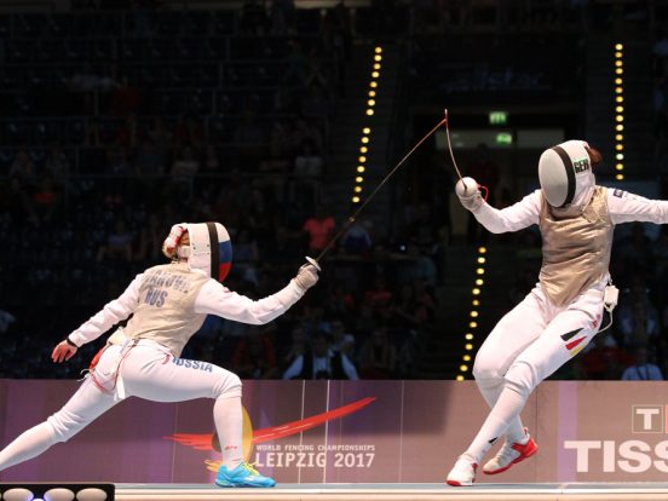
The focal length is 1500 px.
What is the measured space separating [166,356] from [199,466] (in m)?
2.80

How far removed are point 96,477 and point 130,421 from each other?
1.48 ft

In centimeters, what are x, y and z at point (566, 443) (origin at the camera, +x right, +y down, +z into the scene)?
(157, 130, 1015)

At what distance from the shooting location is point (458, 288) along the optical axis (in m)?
14.7

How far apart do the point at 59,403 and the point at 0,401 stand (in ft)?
1.35

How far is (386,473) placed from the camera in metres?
10.3

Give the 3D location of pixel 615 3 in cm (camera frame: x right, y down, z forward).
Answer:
(334, -294, 1784)

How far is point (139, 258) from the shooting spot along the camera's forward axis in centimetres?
1475

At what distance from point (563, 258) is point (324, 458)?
10.6ft

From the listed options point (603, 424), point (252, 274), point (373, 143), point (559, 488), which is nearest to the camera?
point (559, 488)

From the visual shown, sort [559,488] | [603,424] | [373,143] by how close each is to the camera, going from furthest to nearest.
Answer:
1. [373,143]
2. [603,424]
3. [559,488]

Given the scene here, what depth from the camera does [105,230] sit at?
1539cm

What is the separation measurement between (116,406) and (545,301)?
3941 mm

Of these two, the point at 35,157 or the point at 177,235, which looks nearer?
the point at 177,235

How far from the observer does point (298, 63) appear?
16909mm

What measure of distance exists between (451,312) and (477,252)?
0.93m

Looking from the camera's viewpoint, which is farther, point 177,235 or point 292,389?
point 292,389

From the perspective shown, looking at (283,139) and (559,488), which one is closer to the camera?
(559,488)

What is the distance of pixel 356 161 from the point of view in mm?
16389

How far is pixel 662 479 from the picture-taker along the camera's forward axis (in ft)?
32.4

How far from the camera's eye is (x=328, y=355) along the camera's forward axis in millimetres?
12251

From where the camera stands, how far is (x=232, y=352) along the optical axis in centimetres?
1310

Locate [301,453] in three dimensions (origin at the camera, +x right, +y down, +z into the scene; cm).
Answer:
(-22, 141, 1045)
